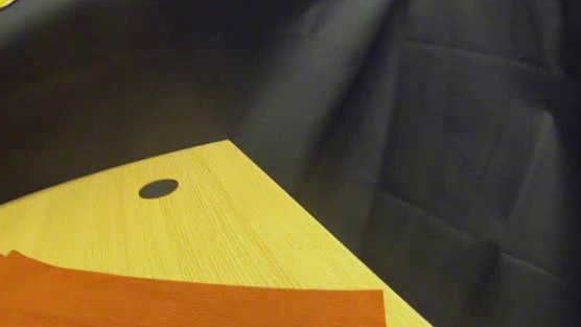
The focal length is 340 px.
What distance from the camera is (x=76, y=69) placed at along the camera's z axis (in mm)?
413

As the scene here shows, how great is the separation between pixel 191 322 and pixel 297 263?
4.03 inches

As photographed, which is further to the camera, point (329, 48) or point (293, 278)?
point (329, 48)

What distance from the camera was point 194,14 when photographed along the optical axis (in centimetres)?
46.8

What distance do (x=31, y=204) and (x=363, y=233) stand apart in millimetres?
704

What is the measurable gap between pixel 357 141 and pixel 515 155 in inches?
12.68

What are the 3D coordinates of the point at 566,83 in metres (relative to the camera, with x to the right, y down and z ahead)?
(0.445, -0.188, 0.404)

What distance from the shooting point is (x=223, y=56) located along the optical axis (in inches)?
20.81

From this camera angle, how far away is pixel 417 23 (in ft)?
1.959

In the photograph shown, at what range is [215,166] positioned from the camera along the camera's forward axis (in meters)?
0.492

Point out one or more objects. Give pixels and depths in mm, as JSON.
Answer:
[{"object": "table", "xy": [226, 204], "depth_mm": 376}]

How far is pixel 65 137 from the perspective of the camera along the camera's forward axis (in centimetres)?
45.5

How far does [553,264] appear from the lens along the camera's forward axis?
0.427 meters

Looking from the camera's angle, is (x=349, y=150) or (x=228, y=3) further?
(x=349, y=150)

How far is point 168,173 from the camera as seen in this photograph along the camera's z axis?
1.587ft

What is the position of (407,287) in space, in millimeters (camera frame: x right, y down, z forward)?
(266, 312, 676)

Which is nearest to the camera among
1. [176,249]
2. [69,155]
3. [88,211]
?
[176,249]

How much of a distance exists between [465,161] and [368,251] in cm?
34.5
